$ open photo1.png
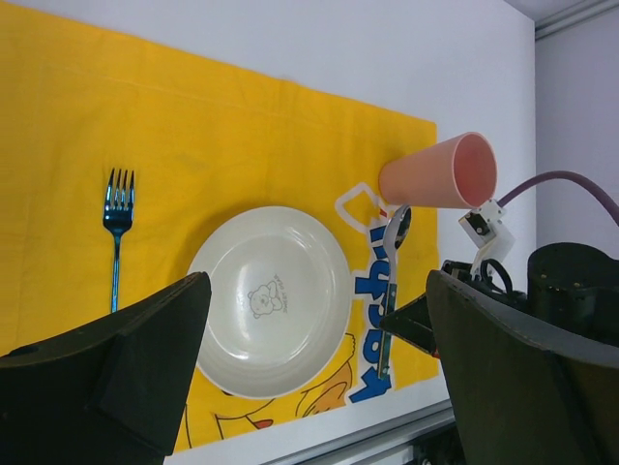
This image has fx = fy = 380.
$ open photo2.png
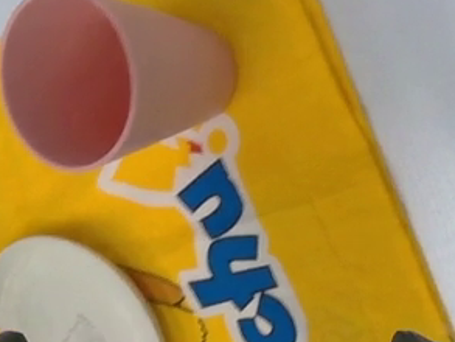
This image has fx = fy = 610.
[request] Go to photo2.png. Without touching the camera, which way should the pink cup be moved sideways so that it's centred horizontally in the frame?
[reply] right
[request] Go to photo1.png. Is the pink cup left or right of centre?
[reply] right
